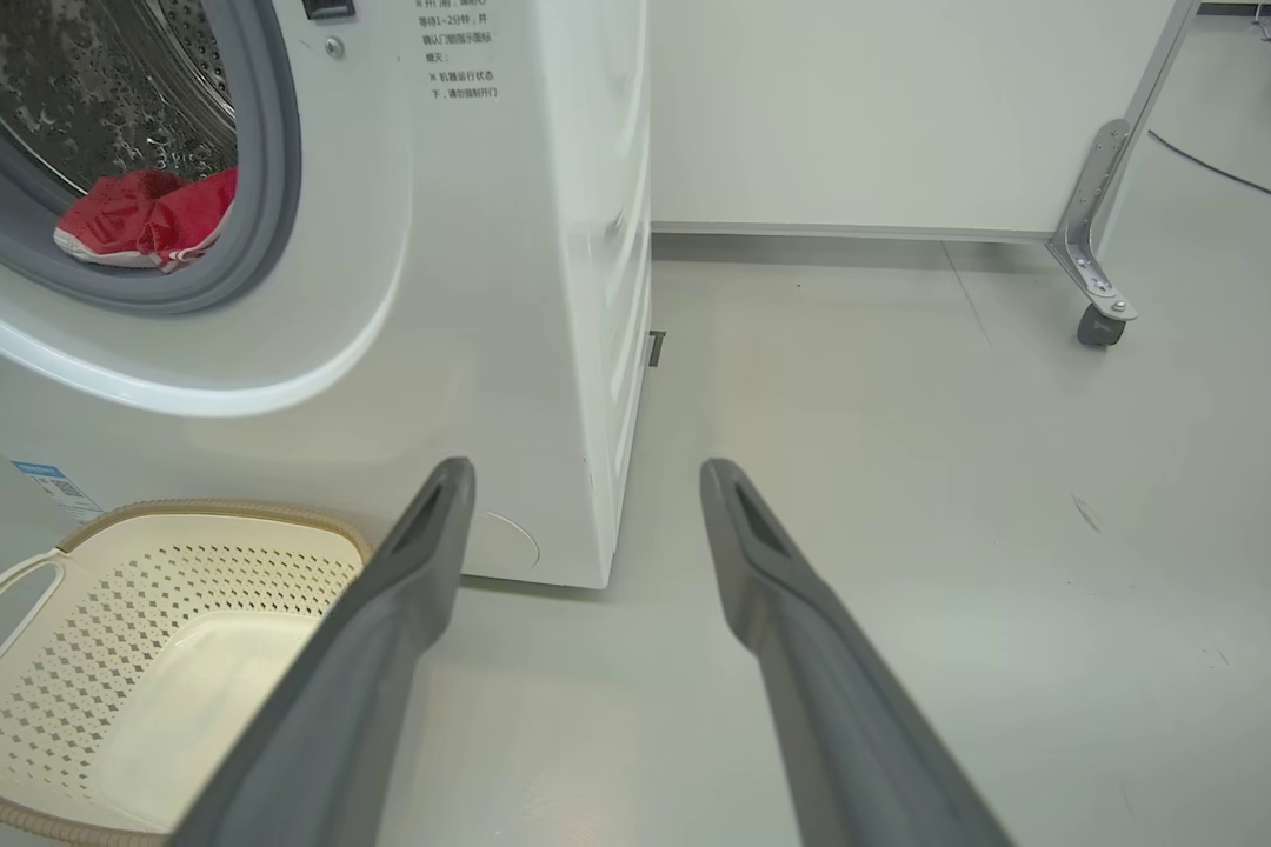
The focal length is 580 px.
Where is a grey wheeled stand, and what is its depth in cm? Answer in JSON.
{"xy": [1110, 313], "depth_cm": 68.4}
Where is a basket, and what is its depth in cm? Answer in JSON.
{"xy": [74, 739], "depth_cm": 43.9}
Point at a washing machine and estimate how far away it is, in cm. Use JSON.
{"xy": [399, 327], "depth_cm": 32.7}
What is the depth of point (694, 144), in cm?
81.4
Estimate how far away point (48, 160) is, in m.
0.416
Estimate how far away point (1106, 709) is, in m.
0.422
